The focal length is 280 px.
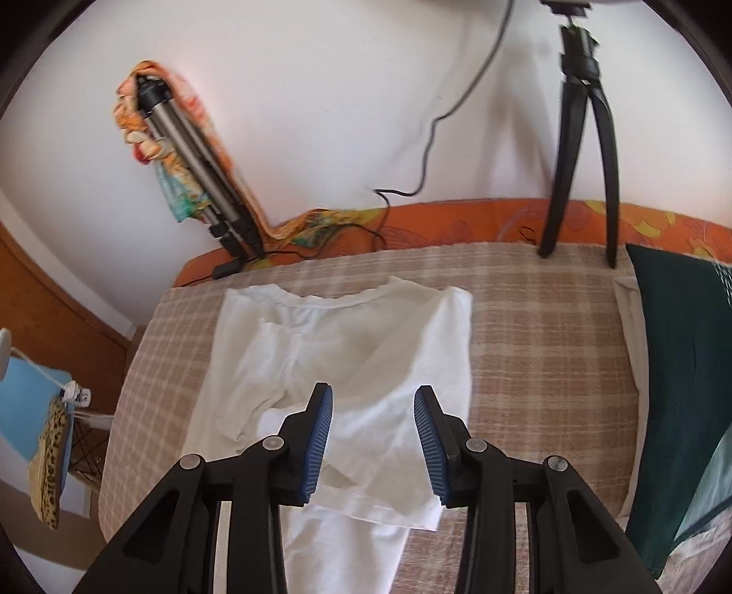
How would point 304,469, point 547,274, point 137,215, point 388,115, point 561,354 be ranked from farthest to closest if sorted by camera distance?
point 137,215
point 388,115
point 547,274
point 561,354
point 304,469

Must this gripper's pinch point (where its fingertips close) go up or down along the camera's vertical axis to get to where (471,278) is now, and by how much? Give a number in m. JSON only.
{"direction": "up", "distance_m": 0.069}

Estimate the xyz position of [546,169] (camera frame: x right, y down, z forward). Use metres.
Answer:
(0.189, -0.158, 0.227)

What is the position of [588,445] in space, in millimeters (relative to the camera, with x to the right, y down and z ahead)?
(143, 84, 127)

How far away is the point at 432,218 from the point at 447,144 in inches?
3.35

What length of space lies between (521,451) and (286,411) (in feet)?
0.591

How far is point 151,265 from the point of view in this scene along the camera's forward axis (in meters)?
0.575

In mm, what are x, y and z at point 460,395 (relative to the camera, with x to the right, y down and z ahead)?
(59, 51, 173)

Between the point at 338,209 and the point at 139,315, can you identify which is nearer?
the point at 338,209

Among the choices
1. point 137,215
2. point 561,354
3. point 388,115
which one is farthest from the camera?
point 137,215

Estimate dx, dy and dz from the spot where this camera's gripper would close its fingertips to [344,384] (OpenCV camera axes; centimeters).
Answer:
(-2.1, 1.7, 8.7)

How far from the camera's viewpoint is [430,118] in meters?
0.219

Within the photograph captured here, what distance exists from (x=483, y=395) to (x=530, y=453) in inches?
2.08

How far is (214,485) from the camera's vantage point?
58mm

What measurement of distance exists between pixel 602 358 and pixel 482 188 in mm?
218

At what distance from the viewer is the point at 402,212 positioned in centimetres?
31.5

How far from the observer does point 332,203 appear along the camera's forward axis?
34.3 cm

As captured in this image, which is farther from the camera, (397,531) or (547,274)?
(547,274)

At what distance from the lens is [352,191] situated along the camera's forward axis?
1.051ft

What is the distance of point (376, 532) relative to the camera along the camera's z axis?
14.3 cm

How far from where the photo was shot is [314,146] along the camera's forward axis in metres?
0.271

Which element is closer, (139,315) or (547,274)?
(547,274)

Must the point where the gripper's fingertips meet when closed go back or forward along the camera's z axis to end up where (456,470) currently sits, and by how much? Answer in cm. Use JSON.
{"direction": "back", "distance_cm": 6.0}

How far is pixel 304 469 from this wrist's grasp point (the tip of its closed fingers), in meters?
0.066

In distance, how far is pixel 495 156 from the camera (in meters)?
0.236

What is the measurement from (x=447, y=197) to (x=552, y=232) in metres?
0.140

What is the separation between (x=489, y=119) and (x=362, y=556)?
37.4 centimetres
